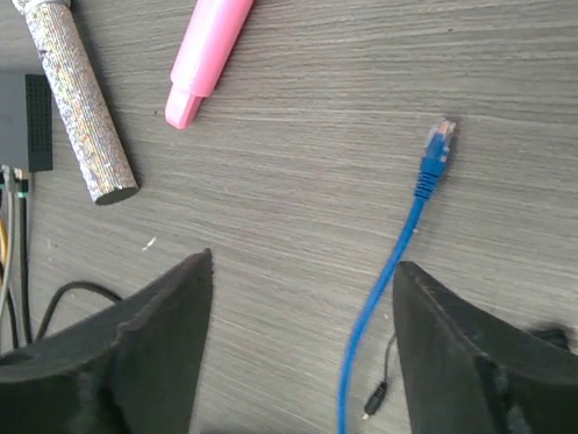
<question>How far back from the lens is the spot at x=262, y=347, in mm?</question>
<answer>It's 380 millimetres away.</answer>
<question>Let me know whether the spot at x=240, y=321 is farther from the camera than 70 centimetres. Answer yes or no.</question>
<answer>no</answer>
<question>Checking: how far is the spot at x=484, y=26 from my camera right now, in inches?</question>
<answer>9.8 inches, roughly.</answer>
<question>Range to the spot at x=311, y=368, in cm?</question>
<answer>The camera is 35.2 centimetres from the spot at x=311, y=368.</answer>
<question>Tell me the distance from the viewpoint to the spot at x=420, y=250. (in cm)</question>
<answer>Around 28.9 centimetres.</answer>
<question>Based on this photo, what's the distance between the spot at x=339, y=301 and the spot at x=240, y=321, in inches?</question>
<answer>Around 3.8 inches.</answer>
